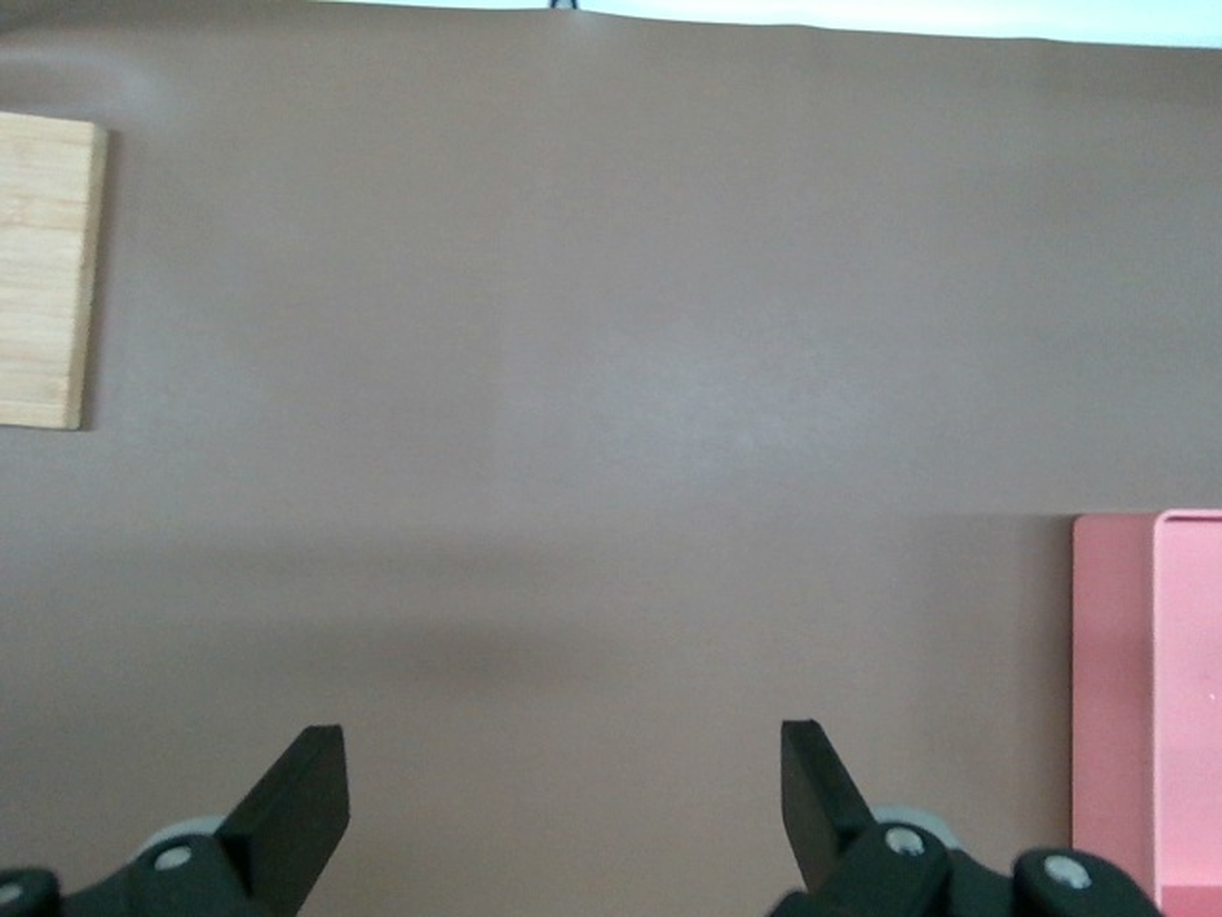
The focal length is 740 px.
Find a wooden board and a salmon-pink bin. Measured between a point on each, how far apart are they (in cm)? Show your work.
Wooden board: pixel (42, 266), depth ≈ 55.6 cm
Salmon-pink bin: pixel (1148, 705), depth ≈ 50.3 cm
Difference across the image ≈ 86.2 cm
Depth difference = 55.6 - 50.3 = 5.3 cm
Total distance = sqrt(difference across the image^2 + depth difference^2) = sqrt(86.2^2 + 5.3^2) = 86.4 cm
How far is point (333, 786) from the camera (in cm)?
14.4
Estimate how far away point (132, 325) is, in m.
0.575
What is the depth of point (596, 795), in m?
0.583
